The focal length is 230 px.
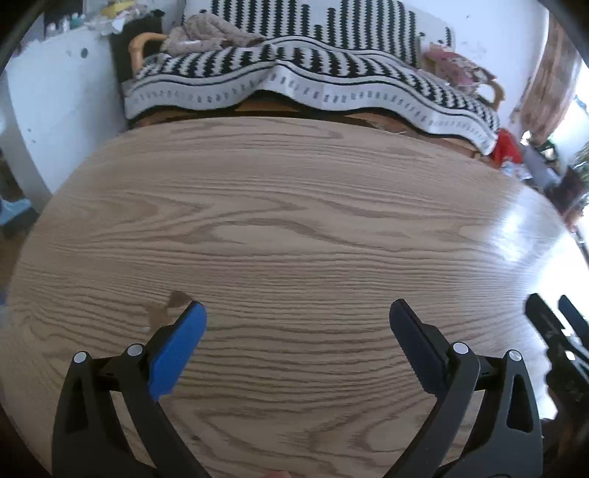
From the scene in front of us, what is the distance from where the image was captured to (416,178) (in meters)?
0.243

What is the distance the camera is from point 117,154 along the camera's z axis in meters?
0.240

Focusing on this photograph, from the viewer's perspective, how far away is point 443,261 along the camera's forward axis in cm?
17.4

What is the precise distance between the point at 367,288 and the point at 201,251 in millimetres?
126

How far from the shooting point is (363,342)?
0.432 ft

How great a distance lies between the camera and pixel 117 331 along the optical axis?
0.115 m

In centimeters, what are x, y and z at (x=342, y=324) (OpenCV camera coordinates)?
(3.0, 5.6, 13.9)

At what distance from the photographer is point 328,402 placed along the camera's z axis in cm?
10.8

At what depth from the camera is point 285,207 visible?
0.195 m

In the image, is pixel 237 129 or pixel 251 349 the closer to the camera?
pixel 251 349

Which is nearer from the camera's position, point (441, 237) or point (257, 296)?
point (257, 296)

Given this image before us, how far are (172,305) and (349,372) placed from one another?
125mm

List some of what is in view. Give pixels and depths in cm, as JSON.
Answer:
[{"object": "wooden table", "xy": [295, 228], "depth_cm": 18.2}, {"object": "small dark stain", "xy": [177, 298], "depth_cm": 13.8}]

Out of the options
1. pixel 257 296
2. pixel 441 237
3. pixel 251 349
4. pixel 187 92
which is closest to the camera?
pixel 251 349

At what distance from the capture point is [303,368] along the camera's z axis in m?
0.120

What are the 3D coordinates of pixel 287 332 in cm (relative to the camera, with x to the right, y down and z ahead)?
(-0.5, 5.8, 13.3)

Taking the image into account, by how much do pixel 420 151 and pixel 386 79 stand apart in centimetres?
54.3

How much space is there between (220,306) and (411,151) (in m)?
0.313
